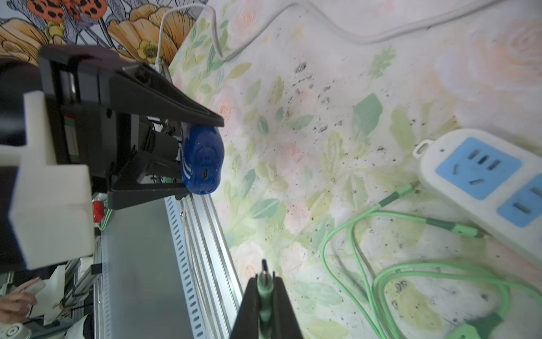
the shaver near (202, 160) depth estimate (inches) = 6.3
the spot at pixel (310, 43) depth estimate (inches) = 10.9
the spot at pixel (191, 39) depth estimate (inches) = 18.8
the spot at pixel (475, 176) depth estimate (inches) = 5.6
the spot at pixel (396, 197) depth estimate (inches) = 7.5
the spot at pixel (120, 180) depth estimate (inches) = 6.1
range to the spot at pixel (402, 56) (inches) = 8.2
measured depth of the spot at pixel (372, 19) (inches) = 9.1
